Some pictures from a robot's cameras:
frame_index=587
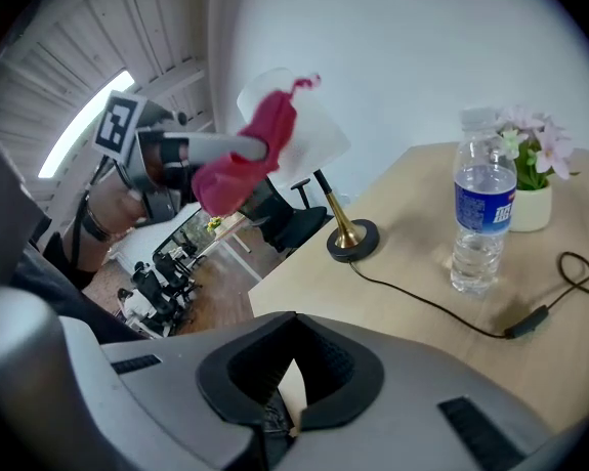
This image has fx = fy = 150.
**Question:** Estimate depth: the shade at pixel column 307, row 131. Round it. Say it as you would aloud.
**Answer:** Twenty centimetres.

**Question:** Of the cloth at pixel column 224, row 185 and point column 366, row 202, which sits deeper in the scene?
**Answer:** Point column 366, row 202.

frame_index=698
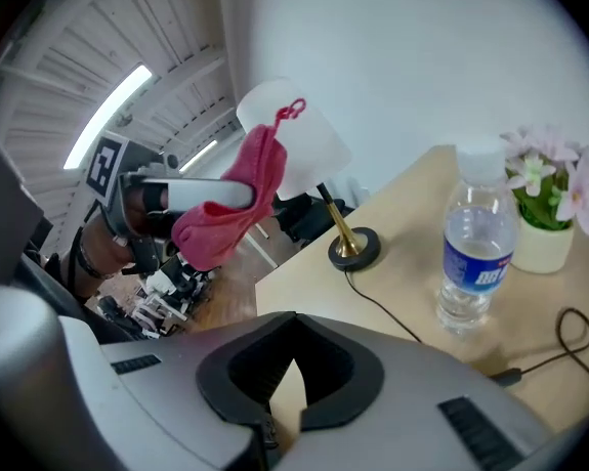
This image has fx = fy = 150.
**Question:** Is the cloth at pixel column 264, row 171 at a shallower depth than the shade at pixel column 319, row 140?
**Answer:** Yes.

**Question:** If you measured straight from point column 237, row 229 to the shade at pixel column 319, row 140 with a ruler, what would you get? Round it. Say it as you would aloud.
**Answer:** Eighteen centimetres.

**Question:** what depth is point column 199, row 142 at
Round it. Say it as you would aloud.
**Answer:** Three hundred thirty-five centimetres.

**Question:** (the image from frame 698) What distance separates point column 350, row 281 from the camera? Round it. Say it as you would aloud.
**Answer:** Thirty-one centimetres.

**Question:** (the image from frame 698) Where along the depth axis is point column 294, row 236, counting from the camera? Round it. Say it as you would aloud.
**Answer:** One hundred thirty-four centimetres.

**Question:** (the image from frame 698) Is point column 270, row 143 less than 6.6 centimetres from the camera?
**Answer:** No.

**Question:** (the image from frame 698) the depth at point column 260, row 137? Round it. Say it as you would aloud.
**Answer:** Twelve centimetres.

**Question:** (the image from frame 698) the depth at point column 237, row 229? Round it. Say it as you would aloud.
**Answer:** Thirteen centimetres.

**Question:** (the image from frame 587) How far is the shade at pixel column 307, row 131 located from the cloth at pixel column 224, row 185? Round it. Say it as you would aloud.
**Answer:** Fifteen centimetres.

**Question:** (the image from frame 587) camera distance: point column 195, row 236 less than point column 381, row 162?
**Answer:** No.

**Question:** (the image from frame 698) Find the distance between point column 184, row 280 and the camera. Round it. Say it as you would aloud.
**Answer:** Two hundred twelve centimetres.

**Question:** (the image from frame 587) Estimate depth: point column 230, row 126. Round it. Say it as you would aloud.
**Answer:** Two hundred sixty centimetres.

